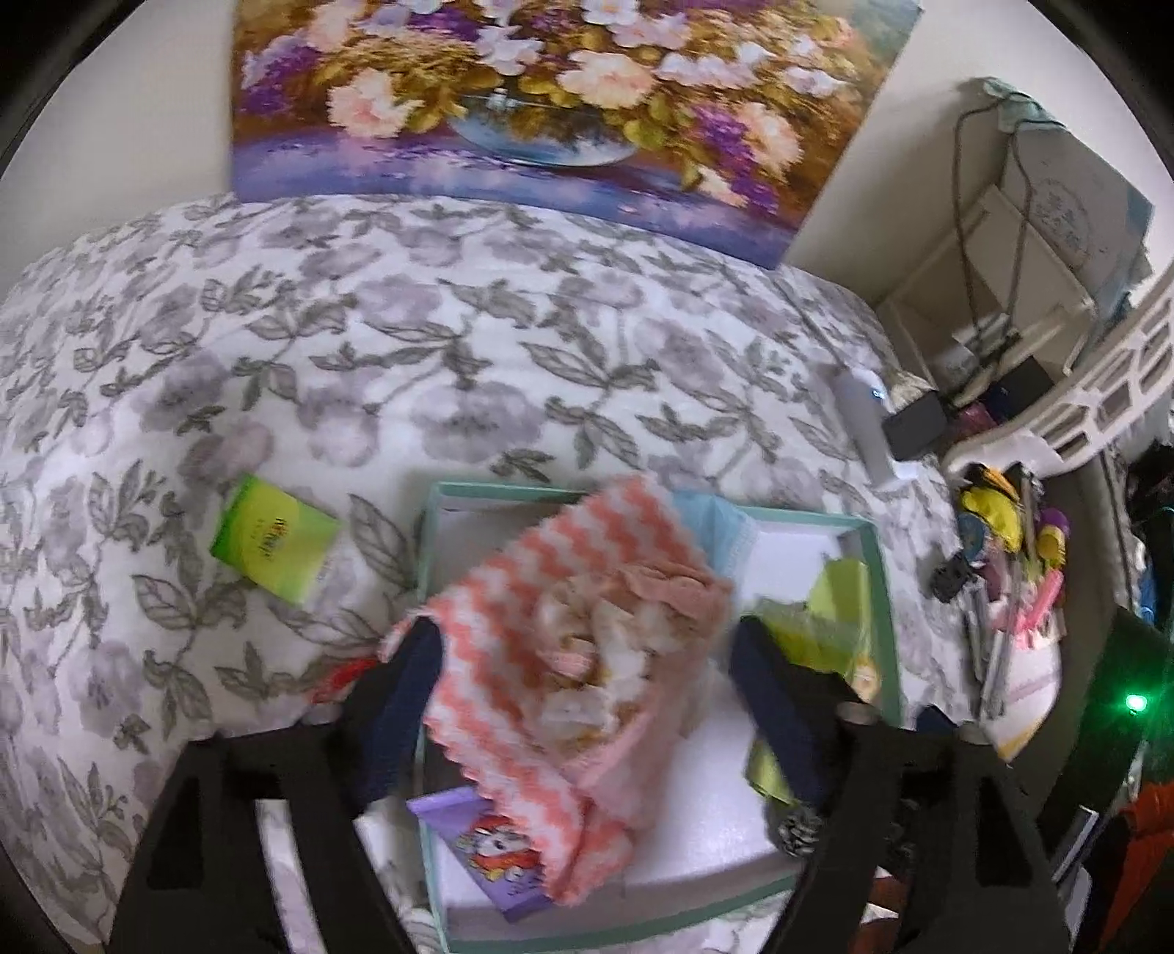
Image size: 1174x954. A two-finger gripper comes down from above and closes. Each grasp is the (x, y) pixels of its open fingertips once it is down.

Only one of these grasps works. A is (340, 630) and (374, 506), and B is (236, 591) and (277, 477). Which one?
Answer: B

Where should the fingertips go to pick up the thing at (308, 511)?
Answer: [[255, 606], [312, 490]]

